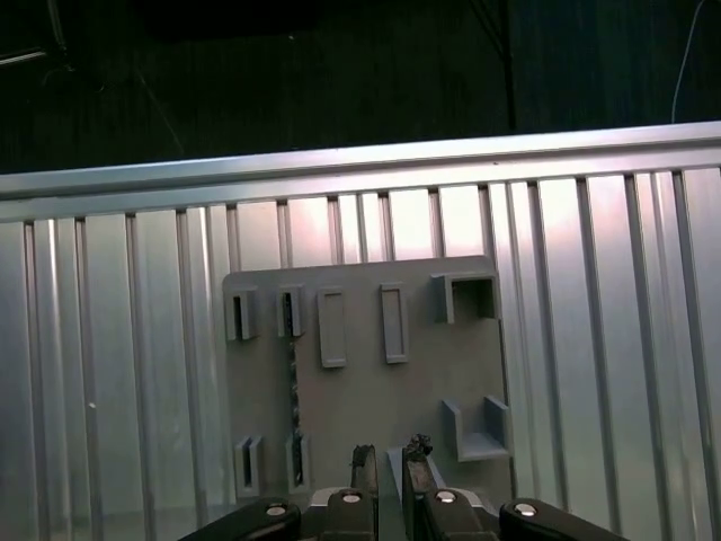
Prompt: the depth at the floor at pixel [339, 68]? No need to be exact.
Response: Somewhere near 1191 millimeters.

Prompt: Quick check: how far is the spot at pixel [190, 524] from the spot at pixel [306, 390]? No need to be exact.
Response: Estimated: 136 millimeters.

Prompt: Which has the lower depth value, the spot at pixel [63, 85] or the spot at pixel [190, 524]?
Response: The spot at pixel [190, 524] is nearer.

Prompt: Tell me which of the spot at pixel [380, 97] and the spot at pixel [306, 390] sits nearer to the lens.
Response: The spot at pixel [306, 390] is closer.

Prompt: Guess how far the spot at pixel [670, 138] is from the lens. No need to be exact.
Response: That's 356 millimeters.

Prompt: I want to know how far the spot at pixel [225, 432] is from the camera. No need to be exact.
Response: The spot at pixel [225, 432] sits about 339 millimeters away.

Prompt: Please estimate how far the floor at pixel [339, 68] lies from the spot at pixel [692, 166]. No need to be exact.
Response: That's roughly 1010 millimeters.

